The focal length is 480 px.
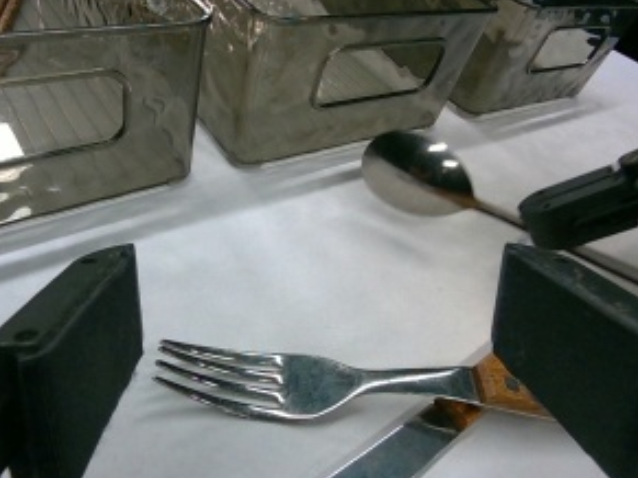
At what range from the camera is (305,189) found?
238mm

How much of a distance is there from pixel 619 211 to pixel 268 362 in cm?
15.4

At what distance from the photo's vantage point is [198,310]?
0.173 metres

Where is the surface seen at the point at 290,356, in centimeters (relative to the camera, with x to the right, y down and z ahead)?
(-1.0, 4.1, 16.7)

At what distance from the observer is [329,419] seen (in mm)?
158

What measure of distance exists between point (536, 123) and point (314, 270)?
0.793 feet

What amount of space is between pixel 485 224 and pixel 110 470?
206 mm

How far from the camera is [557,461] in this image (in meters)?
0.171

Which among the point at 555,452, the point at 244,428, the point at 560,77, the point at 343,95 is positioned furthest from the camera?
the point at 560,77

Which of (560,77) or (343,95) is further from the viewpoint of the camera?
(560,77)

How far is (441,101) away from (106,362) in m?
0.263

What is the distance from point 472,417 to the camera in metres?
0.166

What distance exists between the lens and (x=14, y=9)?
0.898 feet

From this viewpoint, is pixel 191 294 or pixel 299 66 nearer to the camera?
pixel 191 294

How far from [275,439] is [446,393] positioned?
0.057 m

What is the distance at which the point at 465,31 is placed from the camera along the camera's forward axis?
0.842ft

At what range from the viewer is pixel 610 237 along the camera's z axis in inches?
10.96

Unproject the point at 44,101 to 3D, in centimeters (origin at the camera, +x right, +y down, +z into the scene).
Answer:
(-13.8, -6.9, 22.7)

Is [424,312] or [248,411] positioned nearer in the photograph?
[248,411]

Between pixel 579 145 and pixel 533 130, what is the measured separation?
0.112ft

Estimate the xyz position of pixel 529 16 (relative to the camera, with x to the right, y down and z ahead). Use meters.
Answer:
(0.122, -0.130, 0.287)

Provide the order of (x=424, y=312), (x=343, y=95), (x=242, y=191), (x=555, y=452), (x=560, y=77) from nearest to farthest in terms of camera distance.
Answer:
1. (x=555, y=452)
2. (x=424, y=312)
3. (x=242, y=191)
4. (x=343, y=95)
5. (x=560, y=77)

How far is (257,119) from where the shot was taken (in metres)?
0.216
